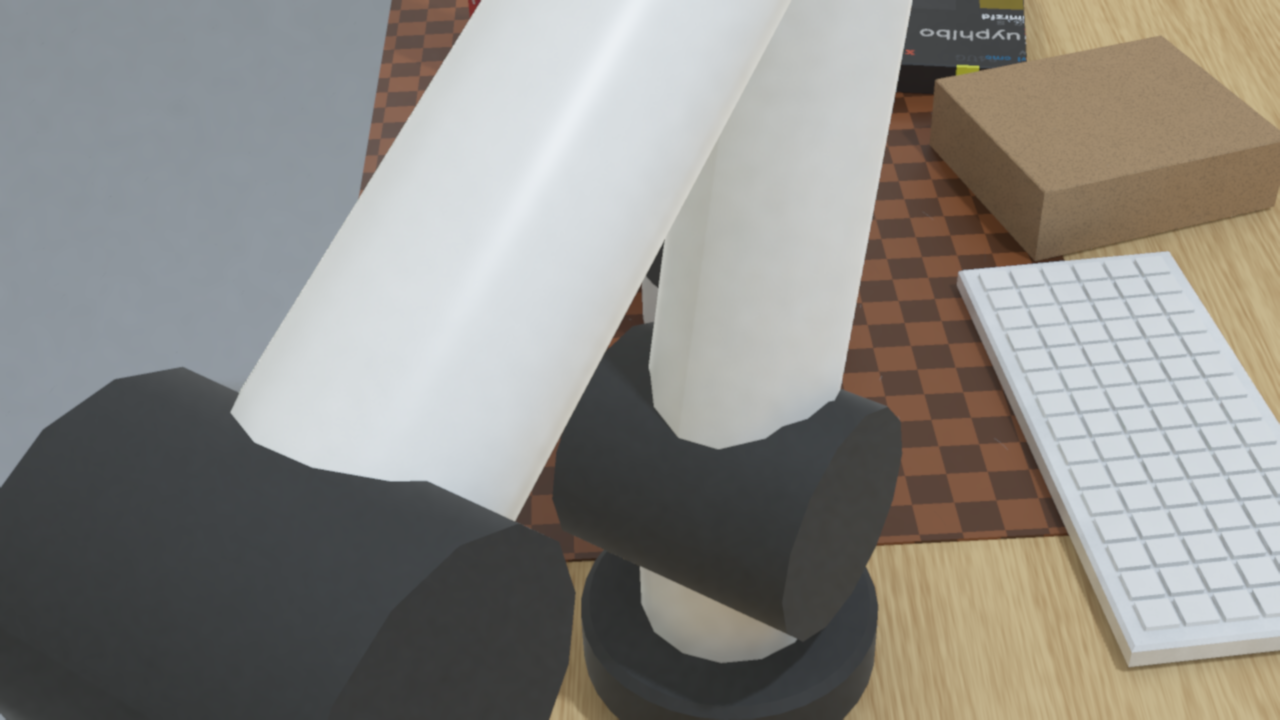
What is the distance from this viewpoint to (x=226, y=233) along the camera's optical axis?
2349mm

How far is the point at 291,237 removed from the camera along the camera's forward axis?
2336 mm

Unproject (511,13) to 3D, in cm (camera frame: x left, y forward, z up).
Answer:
(3.5, 45.1, 9.5)

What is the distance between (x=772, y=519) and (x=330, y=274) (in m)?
0.268

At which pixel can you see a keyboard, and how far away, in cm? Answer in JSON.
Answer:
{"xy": [1144, 447], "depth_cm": 85.2}

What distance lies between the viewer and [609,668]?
728mm

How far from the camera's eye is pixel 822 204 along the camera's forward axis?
614 mm

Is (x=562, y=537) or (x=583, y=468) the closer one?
(x=583, y=468)

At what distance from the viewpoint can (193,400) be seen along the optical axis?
418 millimetres

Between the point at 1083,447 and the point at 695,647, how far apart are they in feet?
0.839

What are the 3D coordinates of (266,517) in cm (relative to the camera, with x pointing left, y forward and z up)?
(8.6, 37.9, -3.6)

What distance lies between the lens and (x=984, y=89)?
107.7 centimetres

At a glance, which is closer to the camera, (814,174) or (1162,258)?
(814,174)

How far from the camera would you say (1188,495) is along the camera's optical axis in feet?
2.701

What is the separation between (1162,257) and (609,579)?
1.403 feet

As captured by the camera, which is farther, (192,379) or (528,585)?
(192,379)

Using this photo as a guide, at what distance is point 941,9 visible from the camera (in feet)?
4.016

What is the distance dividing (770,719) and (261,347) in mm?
1542
